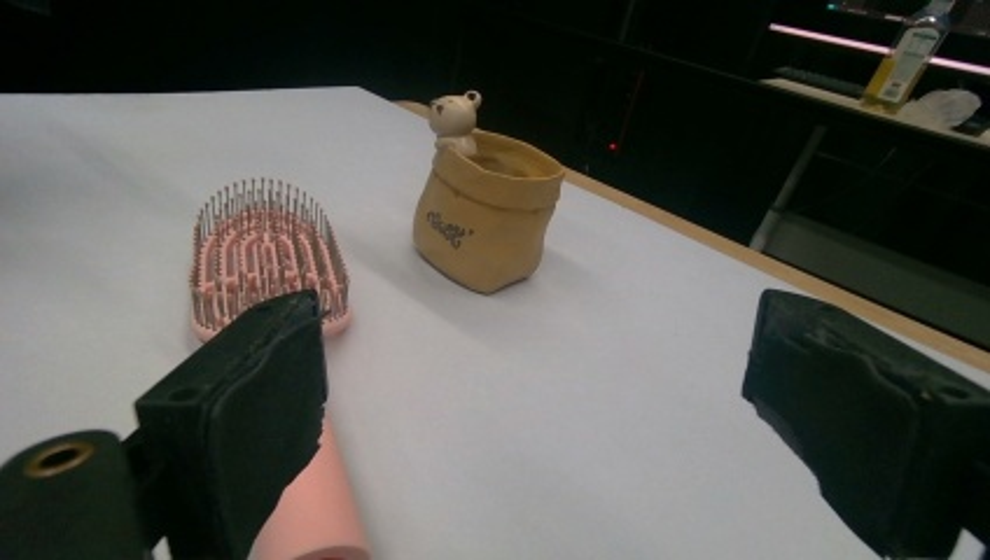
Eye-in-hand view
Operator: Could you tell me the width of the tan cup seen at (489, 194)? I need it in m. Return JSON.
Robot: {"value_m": 0.077}
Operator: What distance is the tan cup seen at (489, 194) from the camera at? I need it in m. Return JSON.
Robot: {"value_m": 0.275}
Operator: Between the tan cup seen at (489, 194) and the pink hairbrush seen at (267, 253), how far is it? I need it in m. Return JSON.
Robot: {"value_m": 0.118}
